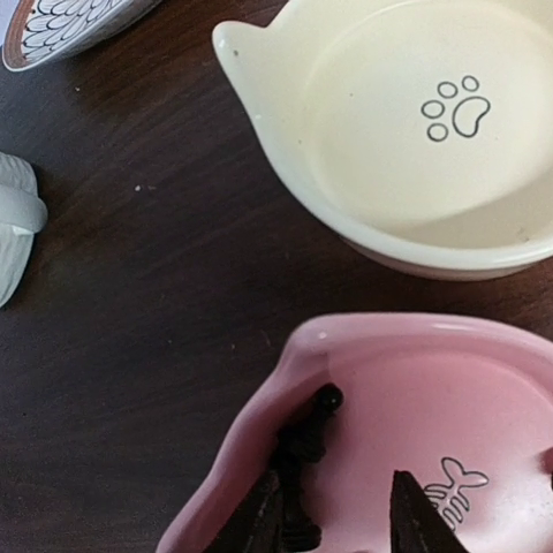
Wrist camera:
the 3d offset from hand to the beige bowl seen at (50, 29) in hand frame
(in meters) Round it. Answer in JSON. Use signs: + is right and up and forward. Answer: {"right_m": -0.22, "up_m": 0.19, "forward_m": 0.19}
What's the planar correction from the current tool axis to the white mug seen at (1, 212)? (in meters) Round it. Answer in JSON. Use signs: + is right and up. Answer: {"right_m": -0.15, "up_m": 0.06}
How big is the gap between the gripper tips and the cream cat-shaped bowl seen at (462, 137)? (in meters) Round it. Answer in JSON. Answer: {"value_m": 0.12}
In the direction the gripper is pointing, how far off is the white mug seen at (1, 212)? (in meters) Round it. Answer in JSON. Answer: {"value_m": 0.07}
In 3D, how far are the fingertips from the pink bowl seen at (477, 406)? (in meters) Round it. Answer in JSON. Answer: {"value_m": 0.05}
